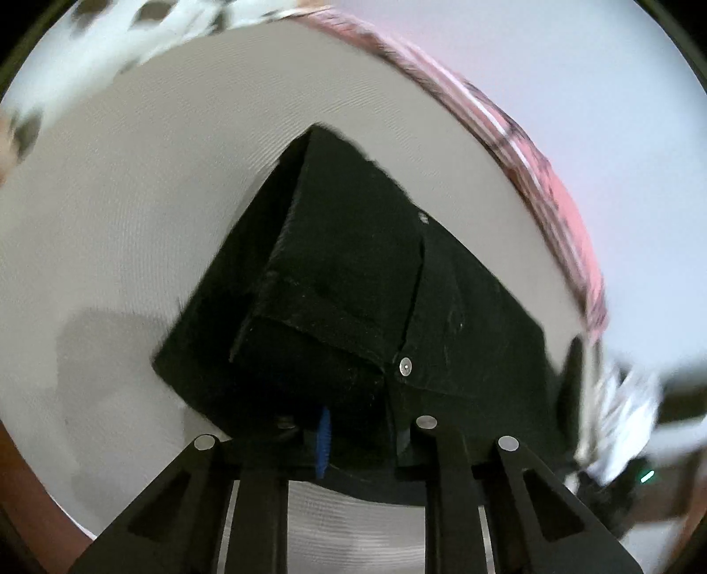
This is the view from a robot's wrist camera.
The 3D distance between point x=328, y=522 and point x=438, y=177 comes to 0.340 m.
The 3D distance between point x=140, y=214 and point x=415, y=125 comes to 0.313 m.
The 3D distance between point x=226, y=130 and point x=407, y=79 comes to 0.322 m.
